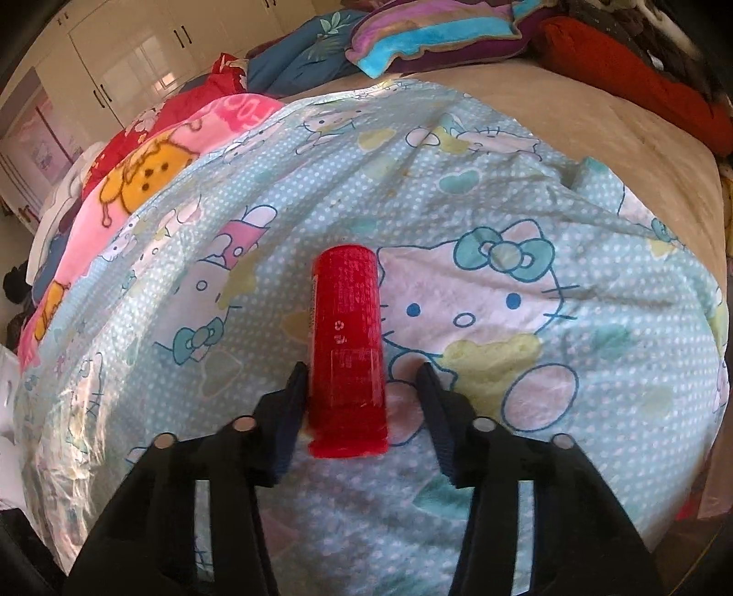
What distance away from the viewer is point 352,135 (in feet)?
0.744

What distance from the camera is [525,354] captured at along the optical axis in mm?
99

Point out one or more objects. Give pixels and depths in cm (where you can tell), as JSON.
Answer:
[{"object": "bare tan mattress", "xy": [572, 109]}, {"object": "blanket", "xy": [526, 321], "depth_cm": 10.4}, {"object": "red bolster", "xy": [642, 77]}, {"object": "red cylindrical can", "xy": [347, 353], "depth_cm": 10.6}]

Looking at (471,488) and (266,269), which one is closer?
(471,488)

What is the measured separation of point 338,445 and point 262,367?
0.065 metres

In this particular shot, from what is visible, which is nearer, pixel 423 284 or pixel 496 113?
pixel 423 284

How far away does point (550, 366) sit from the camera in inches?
3.64

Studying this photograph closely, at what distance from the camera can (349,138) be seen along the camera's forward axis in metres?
0.224

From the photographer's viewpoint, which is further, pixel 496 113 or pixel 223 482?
pixel 496 113

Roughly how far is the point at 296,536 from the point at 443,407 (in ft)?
0.275

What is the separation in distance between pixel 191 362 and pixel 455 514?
0.551 ft

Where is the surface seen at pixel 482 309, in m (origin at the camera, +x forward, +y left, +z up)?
(0.114, -0.051, -0.004)

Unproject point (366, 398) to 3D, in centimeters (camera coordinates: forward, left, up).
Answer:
(9.9, -0.1, -3.6)

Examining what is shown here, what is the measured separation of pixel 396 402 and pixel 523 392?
0.053 metres

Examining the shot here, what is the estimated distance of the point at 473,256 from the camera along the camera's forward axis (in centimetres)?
12.6

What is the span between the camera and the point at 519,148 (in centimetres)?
17.8

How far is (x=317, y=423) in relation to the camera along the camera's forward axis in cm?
9.7

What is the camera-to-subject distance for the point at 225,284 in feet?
0.571
